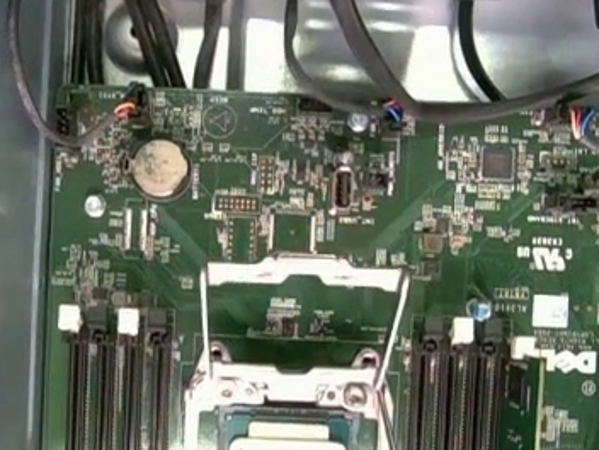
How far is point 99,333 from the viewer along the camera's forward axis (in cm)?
22.6

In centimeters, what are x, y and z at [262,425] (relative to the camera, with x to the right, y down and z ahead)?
(-1.3, 7.1, 23.5)

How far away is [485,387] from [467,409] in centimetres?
1.0

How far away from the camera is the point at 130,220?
0.800 ft

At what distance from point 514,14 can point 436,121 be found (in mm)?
64

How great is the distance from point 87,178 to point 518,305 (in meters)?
0.164

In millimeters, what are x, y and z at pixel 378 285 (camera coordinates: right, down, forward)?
(28, 22, 243)

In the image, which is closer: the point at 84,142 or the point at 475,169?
the point at 84,142

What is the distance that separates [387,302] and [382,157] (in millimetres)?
53

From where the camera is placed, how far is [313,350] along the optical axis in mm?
245

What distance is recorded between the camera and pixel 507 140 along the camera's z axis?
0.831 feet

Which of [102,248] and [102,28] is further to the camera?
[102,28]

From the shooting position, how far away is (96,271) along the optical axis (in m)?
0.242

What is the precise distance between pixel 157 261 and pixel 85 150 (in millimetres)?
48

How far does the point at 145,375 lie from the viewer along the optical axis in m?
0.238

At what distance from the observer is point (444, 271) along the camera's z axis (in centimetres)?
24.9

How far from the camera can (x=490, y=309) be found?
0.812 feet

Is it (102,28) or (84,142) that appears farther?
(102,28)

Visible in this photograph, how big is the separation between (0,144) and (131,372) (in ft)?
0.298

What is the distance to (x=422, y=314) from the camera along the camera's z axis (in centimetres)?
24.7

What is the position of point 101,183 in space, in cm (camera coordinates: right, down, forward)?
(-7.3, -1.5, 24.4)
